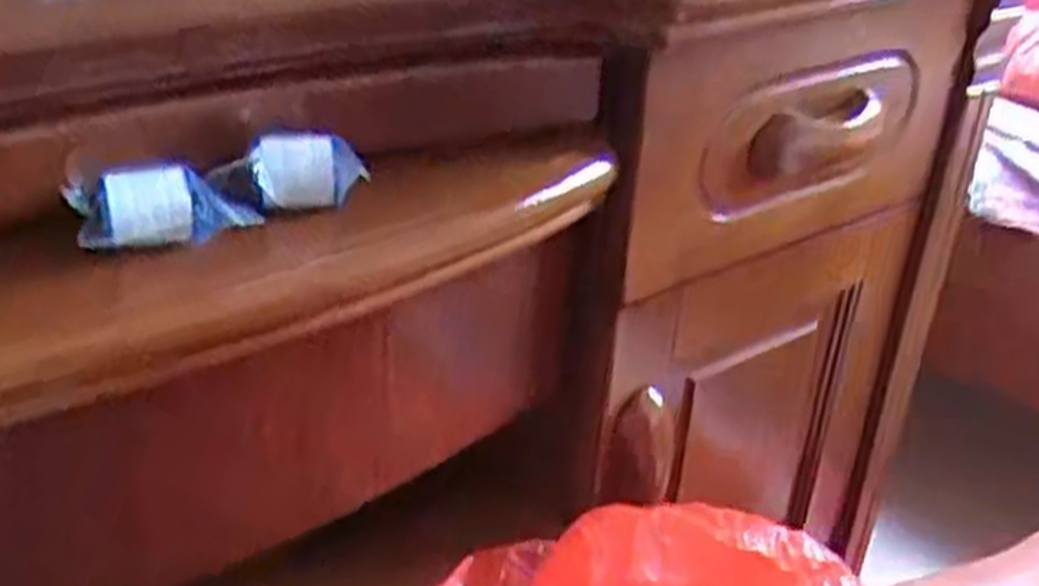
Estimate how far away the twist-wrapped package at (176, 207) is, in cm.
44.2
